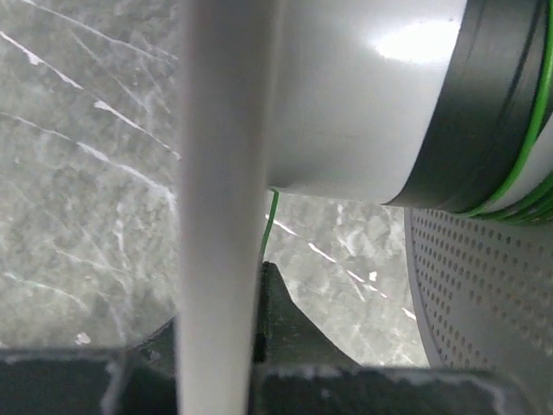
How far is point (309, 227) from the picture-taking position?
405 millimetres

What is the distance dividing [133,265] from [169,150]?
0.106 m

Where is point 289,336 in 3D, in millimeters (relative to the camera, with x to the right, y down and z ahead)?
(2, 24, 85)

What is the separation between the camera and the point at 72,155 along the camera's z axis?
1.329 ft

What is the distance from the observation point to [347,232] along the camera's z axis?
40.5cm

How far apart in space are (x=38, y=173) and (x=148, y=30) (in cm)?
16.1

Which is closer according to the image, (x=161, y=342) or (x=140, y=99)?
(x=161, y=342)

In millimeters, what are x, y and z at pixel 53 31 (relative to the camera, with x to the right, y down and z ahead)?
(-200, -158, 411)

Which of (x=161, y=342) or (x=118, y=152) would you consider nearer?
(x=161, y=342)

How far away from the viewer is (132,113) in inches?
16.06

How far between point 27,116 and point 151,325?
0.216 meters

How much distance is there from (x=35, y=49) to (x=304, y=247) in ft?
0.982

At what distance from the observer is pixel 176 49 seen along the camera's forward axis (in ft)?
1.351

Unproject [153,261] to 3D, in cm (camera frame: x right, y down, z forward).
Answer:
(-10.8, 4.7, 40.2)

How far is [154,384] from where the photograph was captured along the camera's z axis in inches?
1.56

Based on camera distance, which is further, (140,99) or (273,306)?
(140,99)

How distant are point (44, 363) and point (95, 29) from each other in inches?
17.30

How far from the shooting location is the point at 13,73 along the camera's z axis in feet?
1.339

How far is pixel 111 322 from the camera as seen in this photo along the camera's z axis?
0.398m

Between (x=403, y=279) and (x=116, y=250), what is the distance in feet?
0.833

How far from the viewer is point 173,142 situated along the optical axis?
16.04 inches
